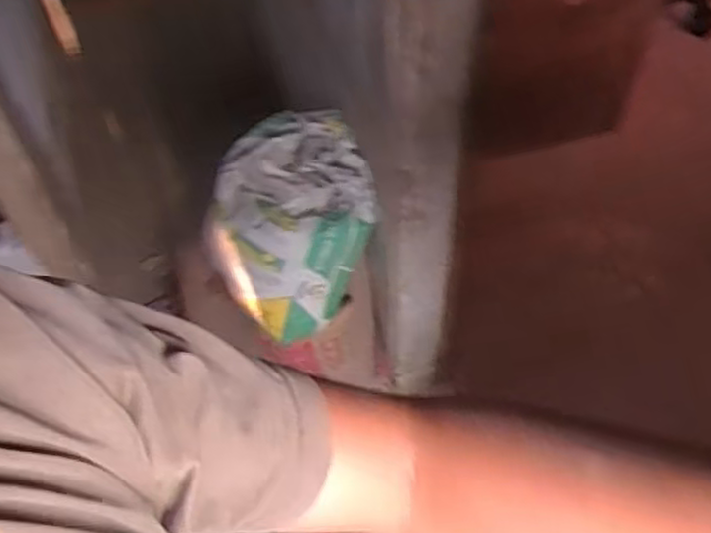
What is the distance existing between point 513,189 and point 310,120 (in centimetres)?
56.9

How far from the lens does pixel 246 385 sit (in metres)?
0.345

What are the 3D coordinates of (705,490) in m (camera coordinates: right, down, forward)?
(0.161, 0.103, 0.340)

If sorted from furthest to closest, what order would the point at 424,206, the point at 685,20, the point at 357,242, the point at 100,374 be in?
the point at 685,20
the point at 357,242
the point at 424,206
the point at 100,374

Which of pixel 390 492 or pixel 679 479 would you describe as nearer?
pixel 679 479

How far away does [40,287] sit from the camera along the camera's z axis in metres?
0.291

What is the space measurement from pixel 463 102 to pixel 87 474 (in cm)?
80.6

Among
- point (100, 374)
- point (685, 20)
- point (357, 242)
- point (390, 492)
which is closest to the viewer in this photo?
point (100, 374)

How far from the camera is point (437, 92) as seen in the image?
95.2 cm

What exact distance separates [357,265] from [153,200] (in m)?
1.305

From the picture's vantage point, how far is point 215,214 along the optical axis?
127.4 cm

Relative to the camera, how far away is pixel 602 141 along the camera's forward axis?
2340 millimetres

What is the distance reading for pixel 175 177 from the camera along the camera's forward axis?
2.428 m

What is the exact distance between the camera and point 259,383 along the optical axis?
1.143ft

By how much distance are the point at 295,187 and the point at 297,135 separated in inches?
3.74

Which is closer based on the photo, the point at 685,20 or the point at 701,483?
the point at 701,483

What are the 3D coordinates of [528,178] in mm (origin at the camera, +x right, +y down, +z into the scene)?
(408, -207, 1748)

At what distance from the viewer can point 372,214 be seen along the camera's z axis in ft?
4.026

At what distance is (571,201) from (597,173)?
0.233 meters

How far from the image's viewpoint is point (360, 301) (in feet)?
4.549

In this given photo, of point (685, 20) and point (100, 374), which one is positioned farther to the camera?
point (685, 20)

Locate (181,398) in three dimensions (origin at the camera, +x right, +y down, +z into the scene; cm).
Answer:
(-7.3, 5.5, 30.9)

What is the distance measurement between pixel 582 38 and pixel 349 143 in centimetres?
72.6
